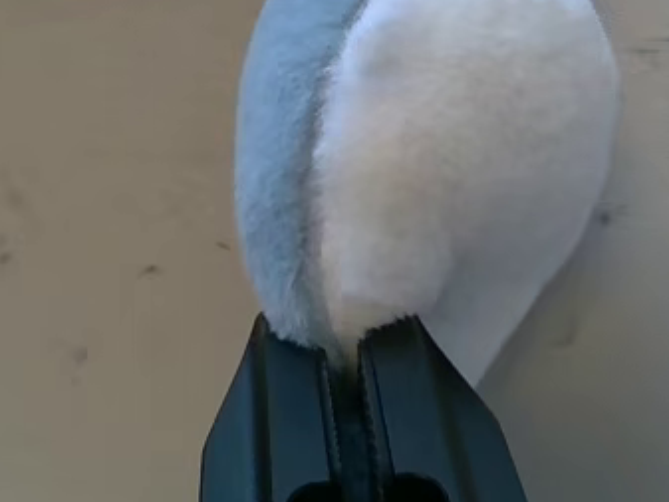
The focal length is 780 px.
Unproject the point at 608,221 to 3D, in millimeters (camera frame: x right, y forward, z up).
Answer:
(54, 154, 6)

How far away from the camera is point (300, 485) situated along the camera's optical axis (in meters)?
0.086

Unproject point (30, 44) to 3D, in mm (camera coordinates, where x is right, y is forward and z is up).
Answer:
(-68, 175, 46)

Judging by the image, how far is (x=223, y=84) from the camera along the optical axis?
169 mm

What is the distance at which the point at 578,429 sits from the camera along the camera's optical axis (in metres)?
0.151

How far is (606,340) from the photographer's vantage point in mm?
151

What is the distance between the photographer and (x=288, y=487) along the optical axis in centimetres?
8.6

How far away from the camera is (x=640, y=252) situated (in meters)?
0.154

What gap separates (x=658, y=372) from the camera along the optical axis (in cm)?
15.2

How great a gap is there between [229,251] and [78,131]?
0.044m

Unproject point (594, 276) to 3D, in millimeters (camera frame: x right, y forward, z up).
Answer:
(51, 153, -5)

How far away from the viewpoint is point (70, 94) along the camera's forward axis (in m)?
0.174

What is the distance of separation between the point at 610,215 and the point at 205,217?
0.083 metres

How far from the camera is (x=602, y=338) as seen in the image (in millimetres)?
151
